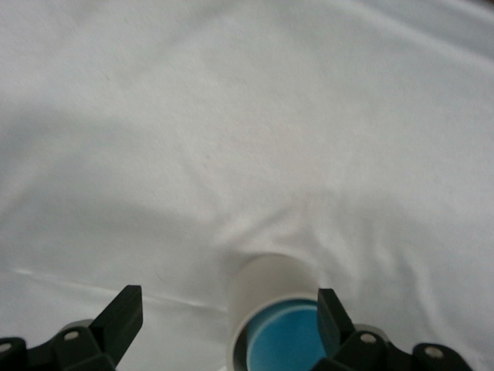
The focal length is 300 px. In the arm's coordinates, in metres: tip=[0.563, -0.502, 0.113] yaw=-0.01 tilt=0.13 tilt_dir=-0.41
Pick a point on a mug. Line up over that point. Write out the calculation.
Mug: at (265, 282)
Spot straight below the gripper: (223, 239)
Error right in the image: about 0.030 m
Error up in the image: about -0.020 m
Image right, in the arm's axes = (cos(yaw), sin(yaw)) = (cos(-0.01), sin(-0.01)) = (1.000, -0.010)
Image up, in the arm's axes = (-sin(yaw), cos(yaw)) = (0.010, 1.000)
Move = error right * image right + error up * image up = 0.030 * (1.000, -0.010) + (-0.020) * (0.010, 1.000) = (0.030, -0.020) m
Target = tip + move = (0.563, -0.502) + (0.030, -0.020) = (0.593, -0.522) m
Distance to move = sqrt(0.030^2 + (-0.020)^2) = 0.036 m
Lined up before moving (within 0.02 m)? 0.036 >= 0.02, so no
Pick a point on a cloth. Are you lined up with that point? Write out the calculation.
Cloth: at (231, 116)
Spot straight below the gripper: (223, 239)
Error right in the image: about 0.011 m
Error up in the image: about 0.112 m
Image right, in the arm's axes = (cos(yaw), sin(yaw)) = (cos(-0.01), sin(-0.01)) = (1.000, -0.010)
Image up, in the arm's axes = (-sin(yaw), cos(yaw)) = (0.010, 1.000)
Move = error right * image right + error up * image up = 0.011 * (1.000, -0.010) + 0.112 * (0.010, 1.000) = (0.012, 0.112) m
Target = tip + move = (0.563, -0.502) + (0.012, 0.112) = (0.575, -0.390) m
Distance to move = sqrt(0.012^2 + 0.112^2) = 0.113 m
Lined up (within 0.02 m)? 0.113 >= 0.02, so no
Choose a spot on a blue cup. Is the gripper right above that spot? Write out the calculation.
Blue cup: at (285, 344)
Spot straight below the gripper: (223, 239)
Error right in the image: about 0.034 m
Error up in the image: about -0.041 m
Image right, in the arm's axes = (cos(yaw), sin(yaw)) = (cos(-0.01), sin(-0.01)) = (1.000, -0.010)
Image up, in the arm's axes = (-sin(yaw), cos(yaw)) = (0.010, 1.000)
Move = error right * image right + error up * image up = 0.034 * (1.000, -0.010) + (-0.041) * (0.010, 1.000) = (0.034, -0.041) m
Target = tip + move = (0.563, -0.502) + (0.034, -0.041) = (0.597, -0.543) m
Distance to move = sqrt(0.034^2 + (-0.041)^2) = 0.053 m
Lined up (within 0.02 m)? 0.053 >= 0.02, so no
